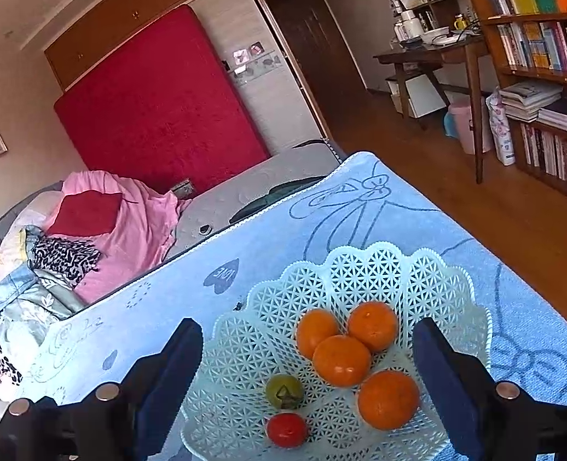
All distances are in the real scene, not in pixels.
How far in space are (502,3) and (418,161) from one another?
4.190 feet

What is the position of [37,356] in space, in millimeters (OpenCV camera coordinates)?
(-543, 269, 552)

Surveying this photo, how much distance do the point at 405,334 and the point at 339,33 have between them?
5680mm

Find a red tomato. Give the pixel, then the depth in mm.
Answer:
(285, 429), 196 mm

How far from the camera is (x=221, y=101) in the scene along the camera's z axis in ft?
9.53

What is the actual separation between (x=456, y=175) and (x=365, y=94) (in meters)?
3.50

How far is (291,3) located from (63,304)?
5.35m

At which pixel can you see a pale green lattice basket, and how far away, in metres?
[253,457], 0.183 metres

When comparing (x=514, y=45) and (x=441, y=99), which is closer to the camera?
(x=514, y=45)

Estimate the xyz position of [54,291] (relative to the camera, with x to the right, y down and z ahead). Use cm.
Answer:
(-88.8, 22.8, 106.7)

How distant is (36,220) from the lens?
5.675ft

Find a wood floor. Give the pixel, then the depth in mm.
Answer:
(554,261), 958 mm

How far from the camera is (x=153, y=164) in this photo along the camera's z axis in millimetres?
3102

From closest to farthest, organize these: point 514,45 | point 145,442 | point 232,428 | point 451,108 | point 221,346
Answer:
point 145,442, point 232,428, point 221,346, point 514,45, point 451,108

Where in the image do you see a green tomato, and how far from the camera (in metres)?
(283, 391), 0.232 metres

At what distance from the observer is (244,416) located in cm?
22.4

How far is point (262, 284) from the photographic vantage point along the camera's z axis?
0.30 metres

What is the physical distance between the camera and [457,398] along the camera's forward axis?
71mm

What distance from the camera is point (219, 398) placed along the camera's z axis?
231 mm

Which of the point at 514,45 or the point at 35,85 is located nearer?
the point at 514,45

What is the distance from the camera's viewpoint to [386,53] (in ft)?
6.94
